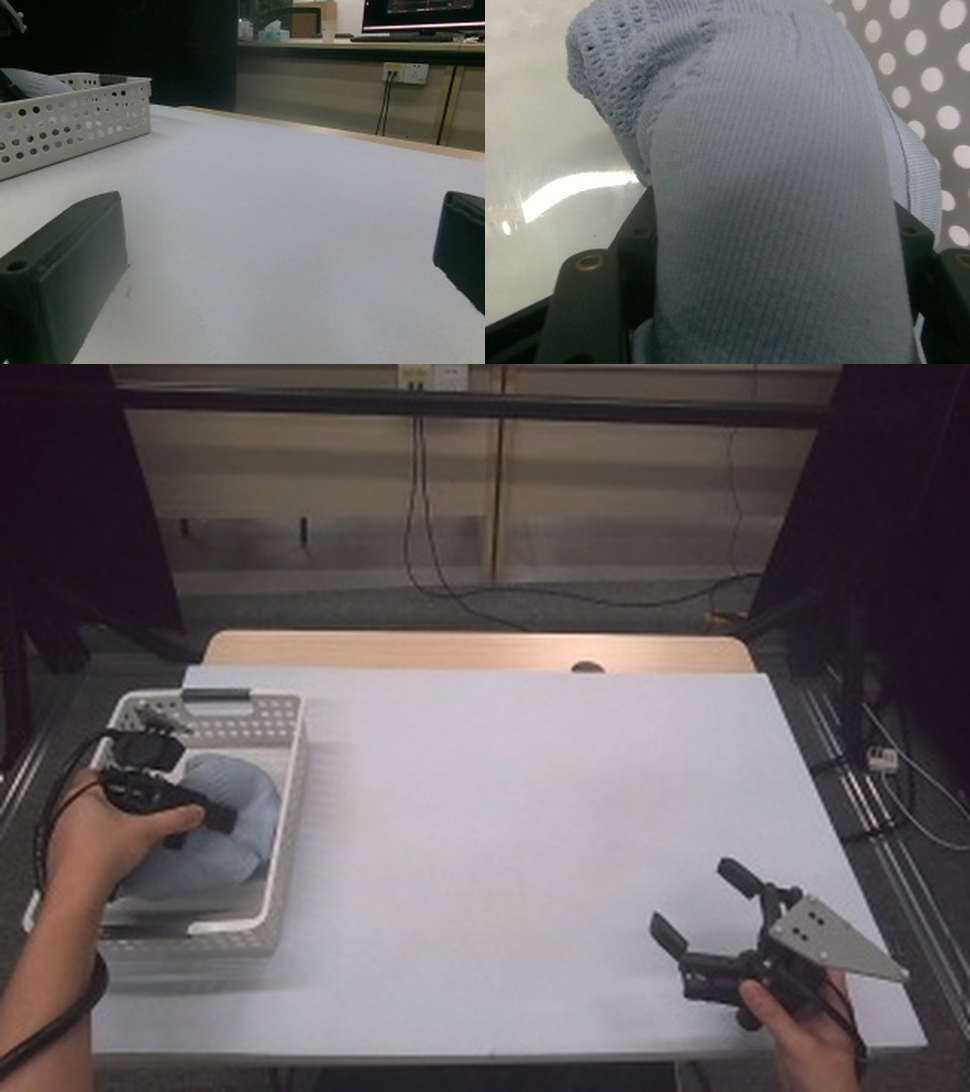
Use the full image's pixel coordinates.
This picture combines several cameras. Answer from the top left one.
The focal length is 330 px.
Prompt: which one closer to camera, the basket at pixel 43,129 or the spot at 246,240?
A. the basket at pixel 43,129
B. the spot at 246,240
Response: B. the spot at 246,240

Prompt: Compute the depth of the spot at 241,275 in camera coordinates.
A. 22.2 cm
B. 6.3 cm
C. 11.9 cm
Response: A. 22.2 cm

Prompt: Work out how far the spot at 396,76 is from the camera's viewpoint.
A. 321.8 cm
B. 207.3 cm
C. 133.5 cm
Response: C. 133.5 cm

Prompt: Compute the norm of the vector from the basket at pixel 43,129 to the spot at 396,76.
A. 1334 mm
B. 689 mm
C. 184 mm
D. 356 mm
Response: A. 1334 mm

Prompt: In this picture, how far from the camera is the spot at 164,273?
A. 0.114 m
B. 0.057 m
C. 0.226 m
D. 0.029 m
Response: C. 0.226 m

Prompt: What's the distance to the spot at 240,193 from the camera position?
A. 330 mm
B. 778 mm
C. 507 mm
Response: A. 330 mm

